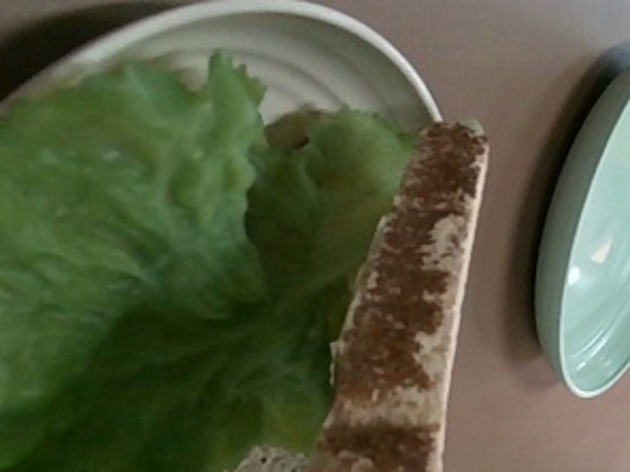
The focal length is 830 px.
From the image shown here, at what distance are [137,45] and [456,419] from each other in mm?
266

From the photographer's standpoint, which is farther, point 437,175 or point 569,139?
point 569,139

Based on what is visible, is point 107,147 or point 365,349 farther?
point 107,147

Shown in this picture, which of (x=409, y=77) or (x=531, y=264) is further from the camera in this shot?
(x=531, y=264)

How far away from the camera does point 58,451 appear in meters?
0.165

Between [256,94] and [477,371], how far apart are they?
0.247 m

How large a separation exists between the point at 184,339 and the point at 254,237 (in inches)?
1.09

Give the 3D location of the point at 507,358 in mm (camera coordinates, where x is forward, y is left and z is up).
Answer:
(409, -98, -62)

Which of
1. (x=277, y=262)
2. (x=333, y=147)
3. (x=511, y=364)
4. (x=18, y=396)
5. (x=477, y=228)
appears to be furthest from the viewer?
(x=511, y=364)

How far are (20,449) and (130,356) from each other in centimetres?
2.6

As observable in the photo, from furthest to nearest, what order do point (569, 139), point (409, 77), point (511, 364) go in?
point (511, 364), point (569, 139), point (409, 77)

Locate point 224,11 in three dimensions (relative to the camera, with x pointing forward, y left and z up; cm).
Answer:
(17.9, 1.8, 4.7)

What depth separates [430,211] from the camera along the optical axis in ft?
0.525

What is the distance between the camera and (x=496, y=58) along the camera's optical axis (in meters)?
0.319

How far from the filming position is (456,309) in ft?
0.456

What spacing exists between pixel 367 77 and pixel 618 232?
11.39 inches

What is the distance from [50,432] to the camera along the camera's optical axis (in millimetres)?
163

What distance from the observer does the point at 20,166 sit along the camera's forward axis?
150mm

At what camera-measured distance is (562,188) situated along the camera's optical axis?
37.3 centimetres

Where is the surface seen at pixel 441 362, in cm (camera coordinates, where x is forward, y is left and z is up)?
(12.8, -2.0, -2.0)

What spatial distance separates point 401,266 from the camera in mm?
146

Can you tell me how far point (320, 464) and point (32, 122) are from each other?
0.258 feet

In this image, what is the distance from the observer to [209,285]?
0.173 meters
